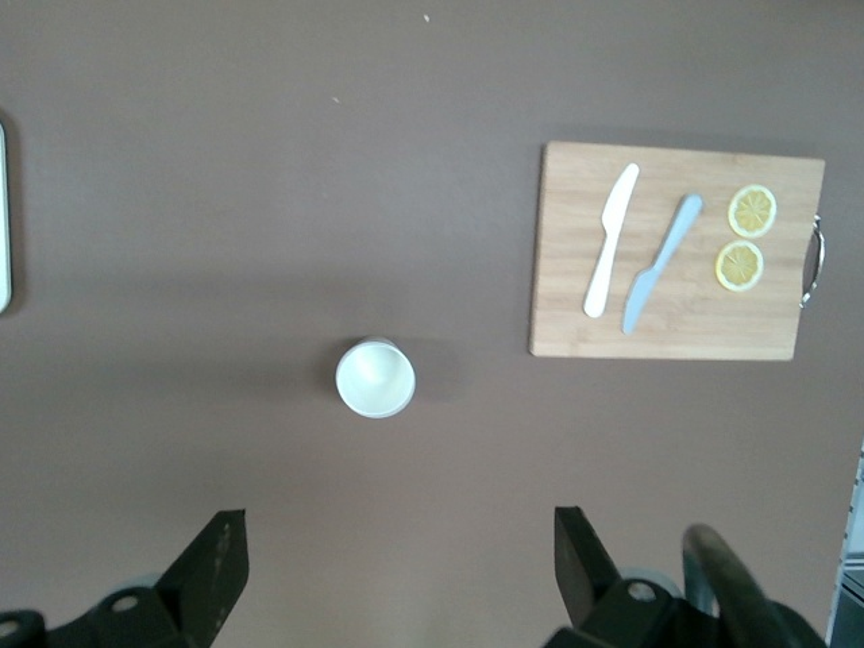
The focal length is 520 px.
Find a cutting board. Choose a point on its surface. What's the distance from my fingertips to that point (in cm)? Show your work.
Where the fingertips would meet: pixel (400, 516), depth ≈ 16.4 cm
Cutting board: pixel (694, 320), depth ≈ 62.2 cm
Forward = object depth − fingertip depth = 62.2 − 16.4 = 45.8 cm
Right of the fingertips ≈ 32.1 cm
Down from the fingertips ≈ -6.6 cm
Distance = √(forward² + right² + down²) = √(45.8² + 32.1² + (-6.6)²) = 56.3 cm
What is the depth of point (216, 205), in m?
0.555
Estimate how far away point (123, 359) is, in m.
0.574
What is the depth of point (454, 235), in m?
0.586
